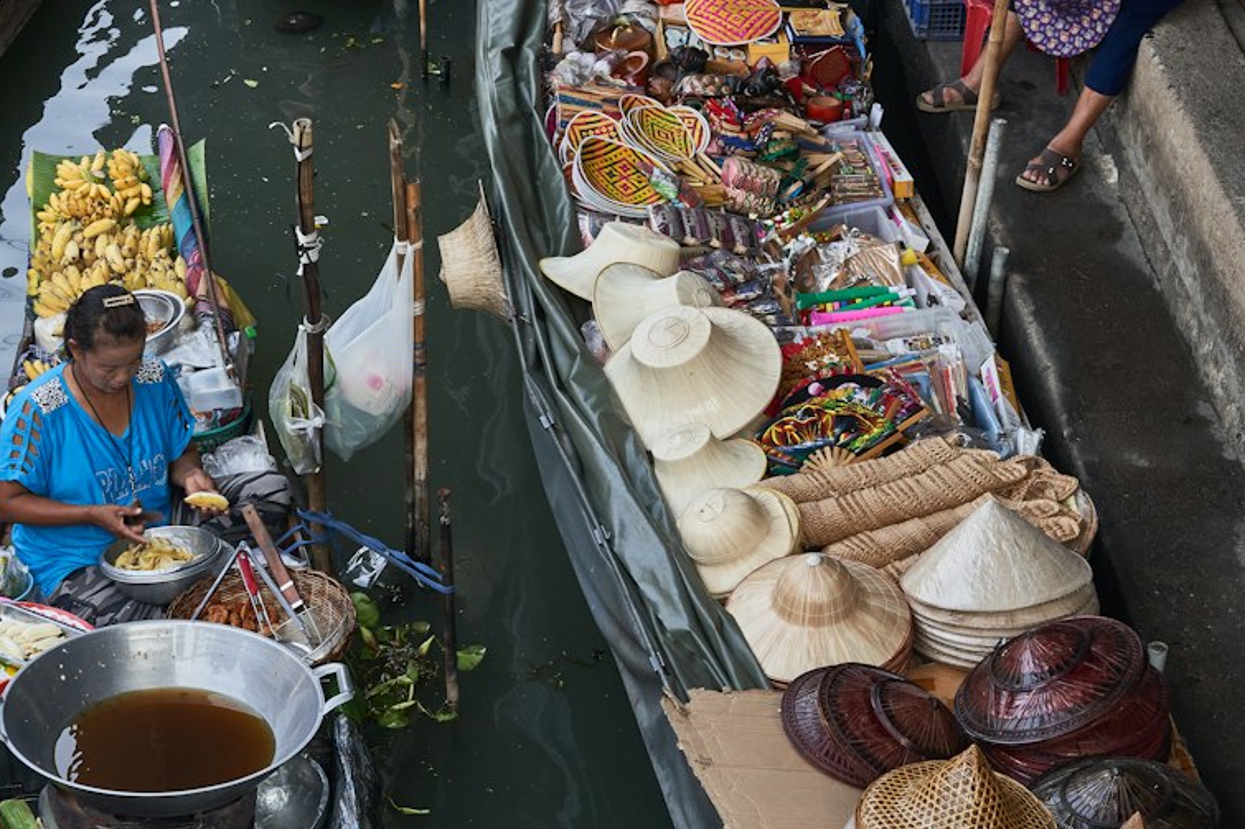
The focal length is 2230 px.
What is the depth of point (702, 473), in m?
5.875
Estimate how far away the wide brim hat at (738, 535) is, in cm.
560.2
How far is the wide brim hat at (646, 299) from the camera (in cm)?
633.2
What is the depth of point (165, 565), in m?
5.609
